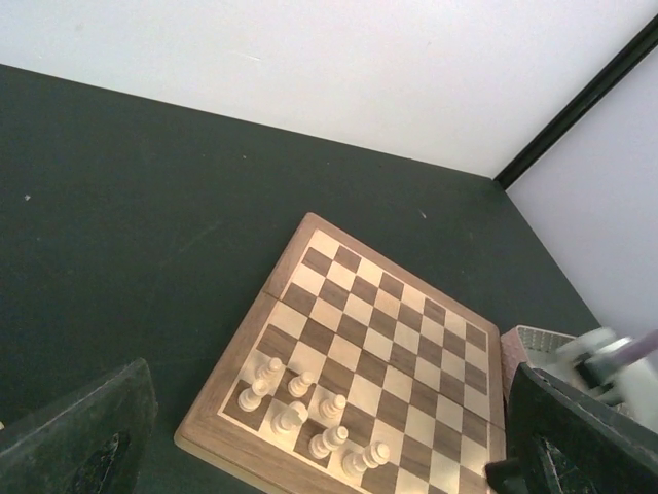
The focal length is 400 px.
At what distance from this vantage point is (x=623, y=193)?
2.445 feet

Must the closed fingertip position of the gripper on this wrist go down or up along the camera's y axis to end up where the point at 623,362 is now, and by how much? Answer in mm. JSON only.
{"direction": "down", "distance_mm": 31}

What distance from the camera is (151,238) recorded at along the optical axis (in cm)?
39.3

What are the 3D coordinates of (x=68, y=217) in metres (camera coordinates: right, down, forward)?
(-0.241, -0.030, 0.366)

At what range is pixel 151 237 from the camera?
39.3 cm

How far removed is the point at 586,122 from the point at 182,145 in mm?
780

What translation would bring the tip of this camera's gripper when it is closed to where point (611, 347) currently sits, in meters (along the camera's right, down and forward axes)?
(0.163, 0.024, 0.138)

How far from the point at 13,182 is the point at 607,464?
0.46 metres

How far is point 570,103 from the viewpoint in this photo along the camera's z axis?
2.608 feet

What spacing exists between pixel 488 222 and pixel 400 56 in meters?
0.34

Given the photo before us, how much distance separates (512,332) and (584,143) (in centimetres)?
53.0

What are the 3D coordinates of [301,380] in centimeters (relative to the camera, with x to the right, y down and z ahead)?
(-2.3, 10.2, 31.6)

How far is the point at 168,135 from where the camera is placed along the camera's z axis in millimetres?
503

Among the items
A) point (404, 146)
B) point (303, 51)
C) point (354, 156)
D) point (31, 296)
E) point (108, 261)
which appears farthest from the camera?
point (404, 146)

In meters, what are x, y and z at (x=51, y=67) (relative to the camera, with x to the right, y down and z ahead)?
(-0.338, -0.221, 0.483)

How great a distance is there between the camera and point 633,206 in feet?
2.39

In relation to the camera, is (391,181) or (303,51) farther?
(391,181)

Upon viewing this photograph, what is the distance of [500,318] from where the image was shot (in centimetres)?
57.2

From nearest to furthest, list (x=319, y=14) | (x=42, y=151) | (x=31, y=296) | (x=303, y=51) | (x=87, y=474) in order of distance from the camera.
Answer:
1. (x=87, y=474)
2. (x=31, y=296)
3. (x=42, y=151)
4. (x=319, y=14)
5. (x=303, y=51)

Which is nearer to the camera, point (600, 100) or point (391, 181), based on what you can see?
point (391, 181)

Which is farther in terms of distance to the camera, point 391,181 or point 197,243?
point 391,181

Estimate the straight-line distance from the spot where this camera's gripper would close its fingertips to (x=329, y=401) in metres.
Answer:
0.25

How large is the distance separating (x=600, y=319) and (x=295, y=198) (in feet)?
2.09

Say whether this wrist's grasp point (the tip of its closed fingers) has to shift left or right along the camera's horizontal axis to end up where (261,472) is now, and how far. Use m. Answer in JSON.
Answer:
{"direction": "left", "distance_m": 0.050}

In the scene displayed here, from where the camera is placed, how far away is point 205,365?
1.102 feet

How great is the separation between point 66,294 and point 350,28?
0.47 metres

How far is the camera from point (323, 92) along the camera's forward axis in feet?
2.02
